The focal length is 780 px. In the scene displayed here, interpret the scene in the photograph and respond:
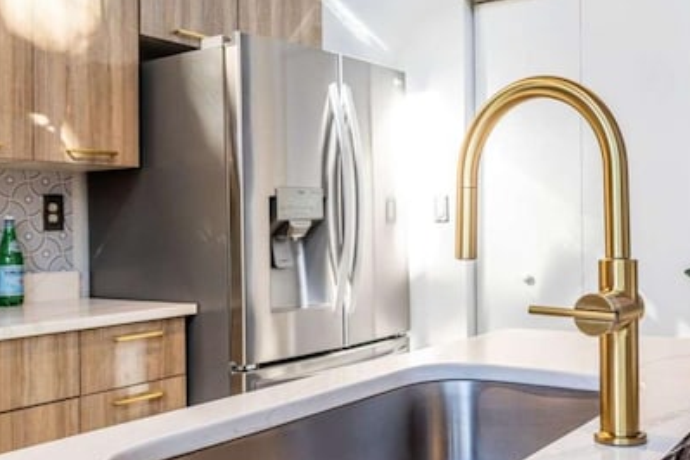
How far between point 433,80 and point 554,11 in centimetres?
55

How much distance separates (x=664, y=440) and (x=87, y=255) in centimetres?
251

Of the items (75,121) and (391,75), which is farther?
(391,75)

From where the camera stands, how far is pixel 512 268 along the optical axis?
299 cm

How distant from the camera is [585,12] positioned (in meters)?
2.79

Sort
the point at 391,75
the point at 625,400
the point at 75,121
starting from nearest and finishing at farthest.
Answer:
the point at 625,400 < the point at 75,121 < the point at 391,75

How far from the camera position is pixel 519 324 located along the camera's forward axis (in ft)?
9.75

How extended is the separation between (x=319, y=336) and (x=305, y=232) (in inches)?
14.1

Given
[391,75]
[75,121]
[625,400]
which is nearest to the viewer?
[625,400]

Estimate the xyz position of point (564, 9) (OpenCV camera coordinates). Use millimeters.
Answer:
(824, -829, 2841)

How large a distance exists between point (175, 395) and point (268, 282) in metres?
0.46

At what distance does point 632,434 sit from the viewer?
2.64ft

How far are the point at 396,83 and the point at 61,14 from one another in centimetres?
122

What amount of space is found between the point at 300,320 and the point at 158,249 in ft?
1.77

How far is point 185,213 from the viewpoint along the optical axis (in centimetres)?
262

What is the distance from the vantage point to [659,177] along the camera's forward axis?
260 cm

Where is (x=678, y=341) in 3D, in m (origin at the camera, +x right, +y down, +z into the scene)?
(0.65, 0.22, 1.45)

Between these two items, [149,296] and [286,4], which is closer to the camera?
[149,296]

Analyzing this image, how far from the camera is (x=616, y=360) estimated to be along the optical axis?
2.61 feet

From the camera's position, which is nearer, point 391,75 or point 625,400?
point 625,400

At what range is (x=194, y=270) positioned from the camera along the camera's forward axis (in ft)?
8.47

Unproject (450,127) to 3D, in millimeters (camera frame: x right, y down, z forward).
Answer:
(425, -413, 3086)

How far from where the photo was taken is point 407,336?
10.2ft
